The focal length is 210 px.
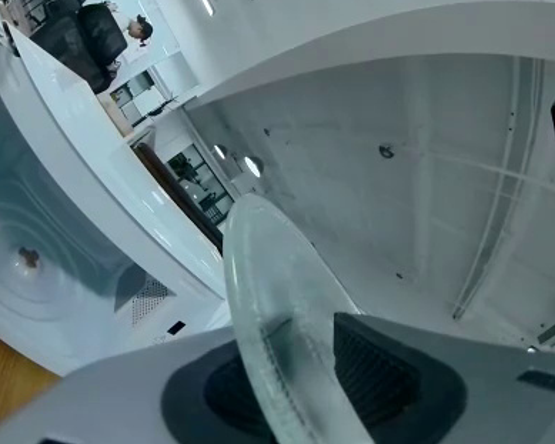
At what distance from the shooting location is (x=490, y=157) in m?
1.36

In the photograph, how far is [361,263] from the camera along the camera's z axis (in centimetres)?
461.0

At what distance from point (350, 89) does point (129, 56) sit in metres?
3.74

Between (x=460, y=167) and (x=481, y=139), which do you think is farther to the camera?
(x=460, y=167)

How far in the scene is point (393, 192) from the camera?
8.559 ft

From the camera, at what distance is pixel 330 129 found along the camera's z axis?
2.71 meters

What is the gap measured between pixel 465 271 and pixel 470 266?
17.8 centimetres

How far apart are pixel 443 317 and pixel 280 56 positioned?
4.83 m

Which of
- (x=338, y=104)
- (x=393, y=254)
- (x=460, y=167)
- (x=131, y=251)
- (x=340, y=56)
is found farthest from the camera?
(x=393, y=254)

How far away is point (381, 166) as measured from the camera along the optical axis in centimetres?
245.2

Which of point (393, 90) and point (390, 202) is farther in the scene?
point (390, 202)

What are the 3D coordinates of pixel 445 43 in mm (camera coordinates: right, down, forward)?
(672, -740, 556)

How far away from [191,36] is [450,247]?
5612 mm

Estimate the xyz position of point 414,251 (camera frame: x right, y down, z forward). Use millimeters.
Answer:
(2201, 517, 3063)

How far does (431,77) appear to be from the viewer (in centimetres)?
132.0

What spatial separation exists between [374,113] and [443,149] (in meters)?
0.82

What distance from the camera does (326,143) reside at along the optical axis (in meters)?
2.98

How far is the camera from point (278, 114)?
3299mm

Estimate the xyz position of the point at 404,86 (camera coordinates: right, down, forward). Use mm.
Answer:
(1144, -1257, 1556)

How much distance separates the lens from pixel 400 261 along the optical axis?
356.4cm

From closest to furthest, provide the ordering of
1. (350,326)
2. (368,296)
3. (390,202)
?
1. (350,326)
2. (390,202)
3. (368,296)

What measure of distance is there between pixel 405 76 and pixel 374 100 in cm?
44.4
